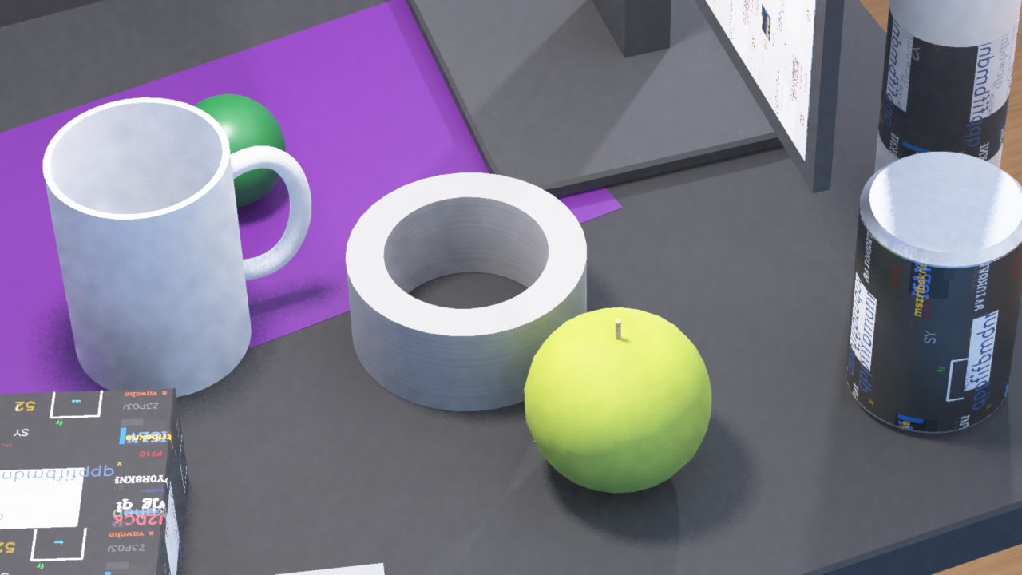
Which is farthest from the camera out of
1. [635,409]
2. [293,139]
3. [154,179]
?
[293,139]

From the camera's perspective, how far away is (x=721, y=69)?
1426 millimetres

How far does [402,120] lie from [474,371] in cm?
21.3

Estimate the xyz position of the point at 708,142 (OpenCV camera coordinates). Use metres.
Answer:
(0.098, -0.072, 1.384)

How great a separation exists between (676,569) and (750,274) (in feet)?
0.623

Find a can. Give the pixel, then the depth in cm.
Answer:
(935, 291), 118.5 cm

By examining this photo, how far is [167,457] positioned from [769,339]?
29.8cm

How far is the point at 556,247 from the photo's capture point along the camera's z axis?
1.274 m

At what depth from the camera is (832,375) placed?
4.192ft

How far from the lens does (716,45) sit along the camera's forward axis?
144.0cm

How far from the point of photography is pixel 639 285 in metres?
1.325

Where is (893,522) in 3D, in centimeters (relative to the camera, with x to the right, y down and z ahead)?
(16.7, 10.2, 121.1)

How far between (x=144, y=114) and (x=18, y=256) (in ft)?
0.425

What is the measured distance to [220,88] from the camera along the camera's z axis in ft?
4.723

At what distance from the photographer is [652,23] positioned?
1.425 metres

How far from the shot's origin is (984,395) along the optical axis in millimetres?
1237

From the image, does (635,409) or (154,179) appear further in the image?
(154,179)
